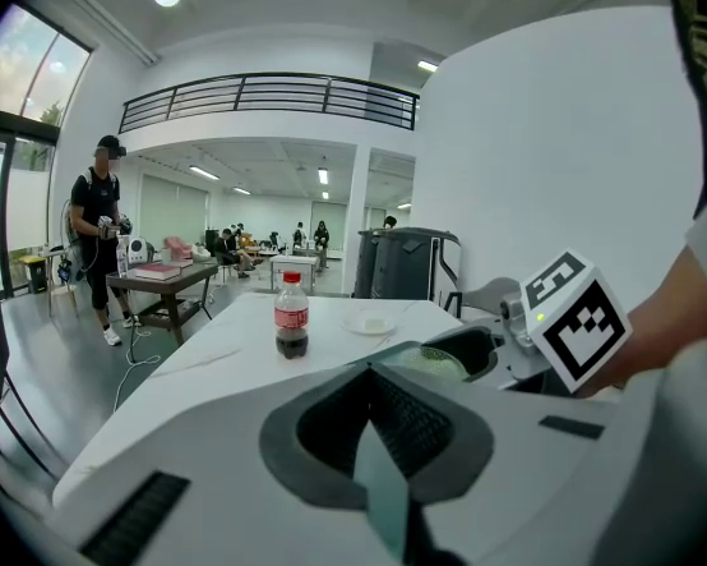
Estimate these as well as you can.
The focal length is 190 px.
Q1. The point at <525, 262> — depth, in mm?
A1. About 1000mm from the camera.

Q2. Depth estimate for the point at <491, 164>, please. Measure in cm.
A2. It's about 120.6cm away.

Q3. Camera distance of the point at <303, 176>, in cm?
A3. It's 448.1cm away.

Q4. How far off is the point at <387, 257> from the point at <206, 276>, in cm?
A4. 139.1cm

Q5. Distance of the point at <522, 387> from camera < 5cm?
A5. No.

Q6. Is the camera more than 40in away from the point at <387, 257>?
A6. Yes.

